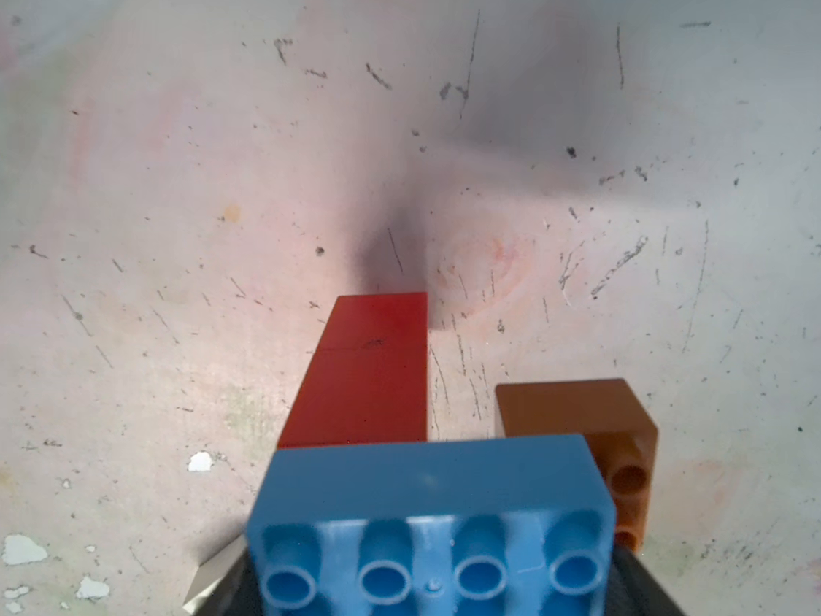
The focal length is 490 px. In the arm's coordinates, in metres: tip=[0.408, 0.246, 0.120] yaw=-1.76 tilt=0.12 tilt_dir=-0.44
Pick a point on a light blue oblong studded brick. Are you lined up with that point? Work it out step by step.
Light blue oblong studded brick: at (428, 517)
Where the gripper would land: (426, 566)
Offset right in the picture ≈ 0.000 m
Offset up in the picture ≈ 0.021 m
Picture right, in the arm's axes = (cos(yaw), sin(yaw)) = (cos(-1.76), sin(-1.76)) = (-0.188, -0.982)
Picture up, in the arm's axes = (-sin(yaw), cos(yaw)) = (0.982, -0.188)
Move = offset right * picture right + offset up * picture up = 0.000 * (-0.188, -0.982) + 0.021 * (0.982, -0.188) = (0.021, -0.004) m
Goal = tip + move = (0.408, 0.246) + (0.021, -0.004) = (0.429, 0.242) m
Length of the move = sqrt(0.021^2 + (-0.004)^2) = 0.021 m
Lined up (within 0.02 m)? 0.021 >= 0.02, so no
